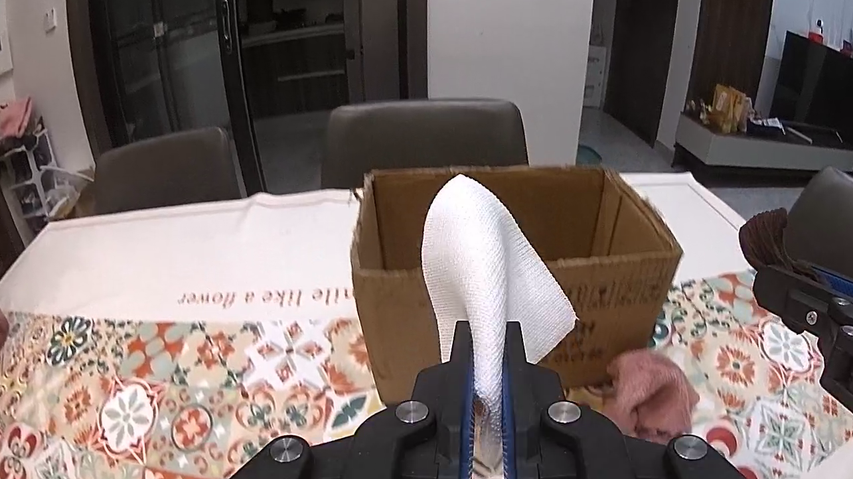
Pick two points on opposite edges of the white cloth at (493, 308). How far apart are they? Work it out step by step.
Actual size ≈ 4.7 cm
Opposite edges: (438, 333), (556, 281)
Apparent size = √((556 − 438)² + (333 − 281)²) = 129 px
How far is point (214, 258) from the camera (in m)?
0.482
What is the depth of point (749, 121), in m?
2.197
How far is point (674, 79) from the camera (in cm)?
249.5
